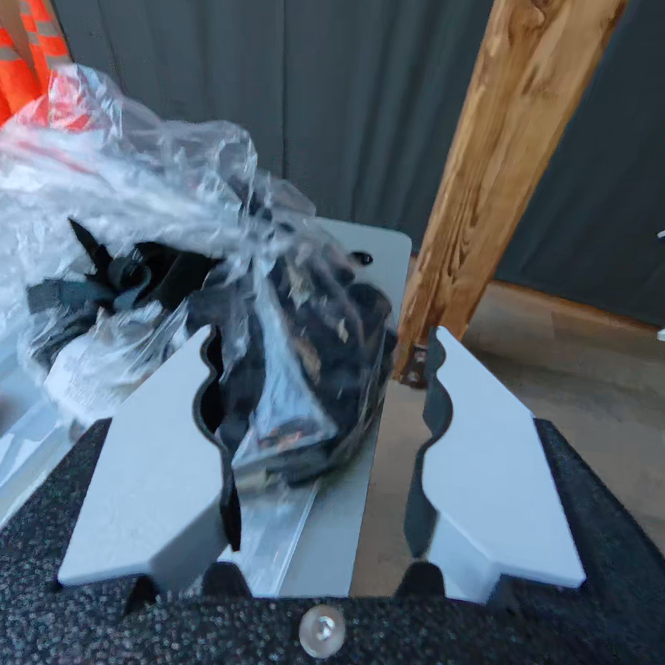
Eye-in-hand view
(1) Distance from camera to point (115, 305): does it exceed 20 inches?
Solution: nope
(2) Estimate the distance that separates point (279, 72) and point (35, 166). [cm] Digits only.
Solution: 157.1
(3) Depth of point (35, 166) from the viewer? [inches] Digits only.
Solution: 9.9
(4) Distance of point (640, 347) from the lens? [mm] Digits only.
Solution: 1568
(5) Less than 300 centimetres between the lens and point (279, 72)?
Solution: yep
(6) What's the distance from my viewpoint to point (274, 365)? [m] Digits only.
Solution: 0.259
